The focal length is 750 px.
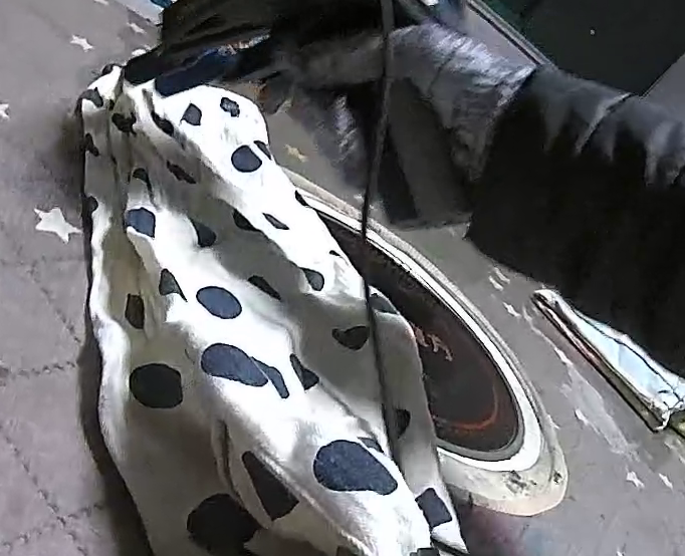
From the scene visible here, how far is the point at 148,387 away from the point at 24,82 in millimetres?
248

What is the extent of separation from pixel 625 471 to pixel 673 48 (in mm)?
3200

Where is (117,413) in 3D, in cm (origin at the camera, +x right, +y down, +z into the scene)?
(-7.4, 4.3, 23.5)

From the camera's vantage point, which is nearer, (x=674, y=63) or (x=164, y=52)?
(x=164, y=52)

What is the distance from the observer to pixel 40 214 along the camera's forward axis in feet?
1.02

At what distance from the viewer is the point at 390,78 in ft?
1.09

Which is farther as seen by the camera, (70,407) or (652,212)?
(652,212)

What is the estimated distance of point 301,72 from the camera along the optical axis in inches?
13.64

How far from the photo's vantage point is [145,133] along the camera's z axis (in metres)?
0.37

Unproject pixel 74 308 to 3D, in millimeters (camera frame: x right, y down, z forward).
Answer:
(-103, 10, 276)

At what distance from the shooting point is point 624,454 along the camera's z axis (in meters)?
0.60

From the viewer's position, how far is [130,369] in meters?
0.25

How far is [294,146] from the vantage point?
644mm

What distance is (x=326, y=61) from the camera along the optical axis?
0.34 meters

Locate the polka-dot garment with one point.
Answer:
(222, 322)

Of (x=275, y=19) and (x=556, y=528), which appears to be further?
(x=556, y=528)

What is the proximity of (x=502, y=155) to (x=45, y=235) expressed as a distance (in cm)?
19.7

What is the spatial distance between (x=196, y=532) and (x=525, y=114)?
0.22 metres
